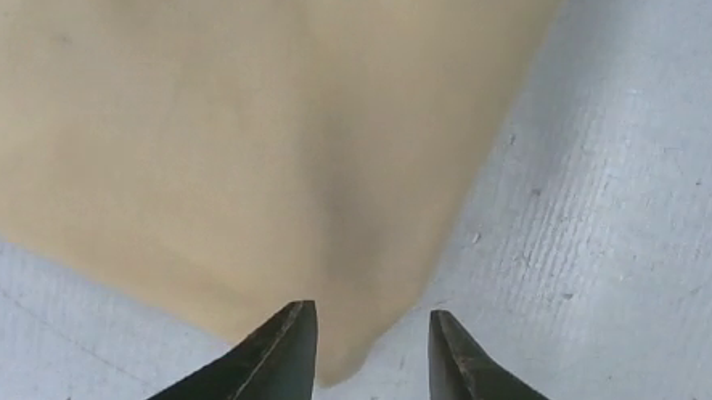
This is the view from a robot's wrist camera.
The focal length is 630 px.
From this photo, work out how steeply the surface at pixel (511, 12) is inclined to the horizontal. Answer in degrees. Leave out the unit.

2

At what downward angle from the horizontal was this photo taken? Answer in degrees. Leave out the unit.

80

